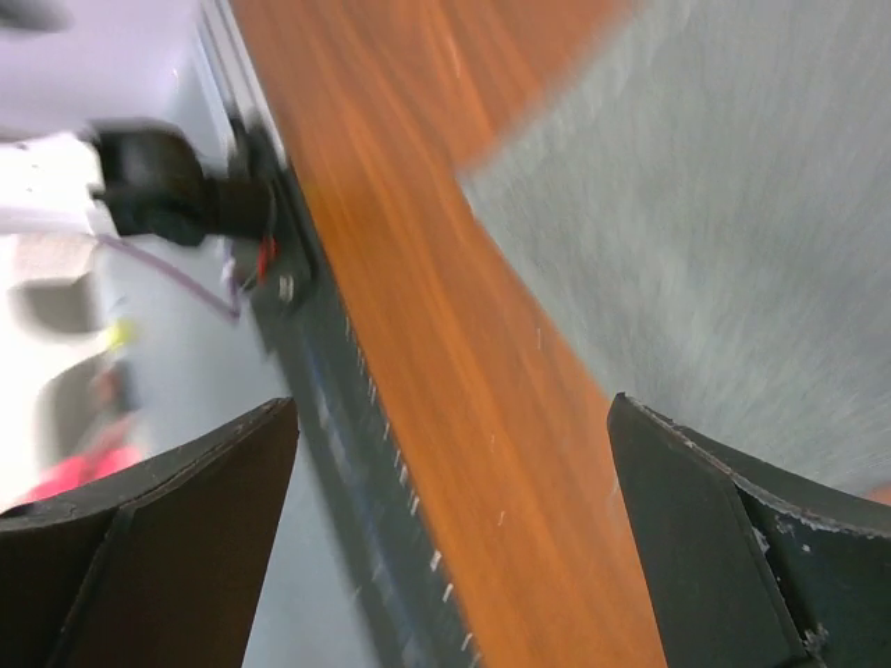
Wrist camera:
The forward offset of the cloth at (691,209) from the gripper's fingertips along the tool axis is 14.6 cm.
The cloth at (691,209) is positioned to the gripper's right.
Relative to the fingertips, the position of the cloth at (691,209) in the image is higher.
